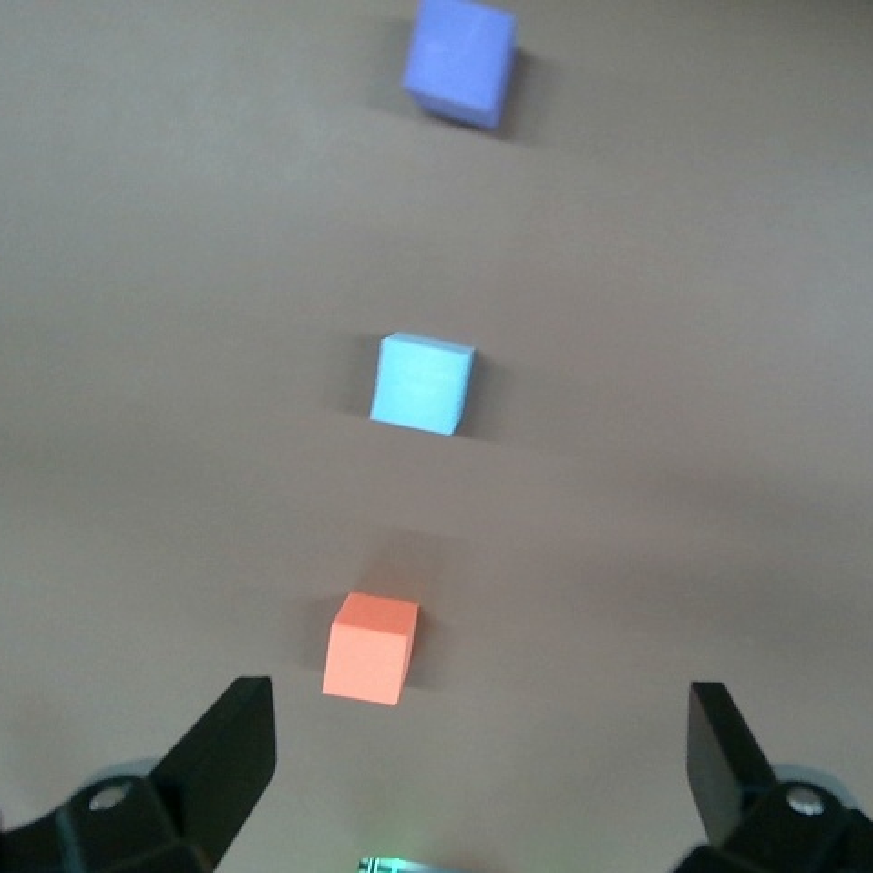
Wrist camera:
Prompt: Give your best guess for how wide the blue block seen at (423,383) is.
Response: I'd say 0.066 m.

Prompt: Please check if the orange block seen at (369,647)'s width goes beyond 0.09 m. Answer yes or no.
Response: No.

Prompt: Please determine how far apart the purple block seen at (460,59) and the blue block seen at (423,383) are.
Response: approx 0.215 m

